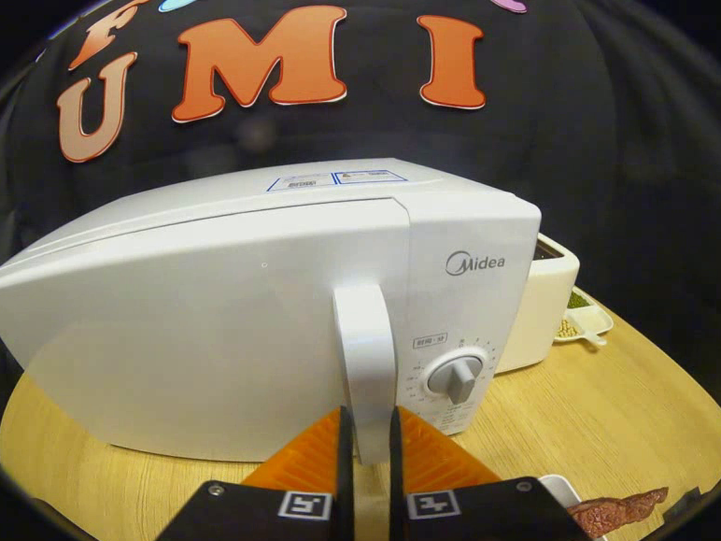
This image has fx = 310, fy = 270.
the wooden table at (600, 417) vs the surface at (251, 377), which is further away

The wooden table at (600, 417)

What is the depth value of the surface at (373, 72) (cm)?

Approximately 46.4 cm

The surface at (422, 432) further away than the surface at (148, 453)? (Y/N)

N

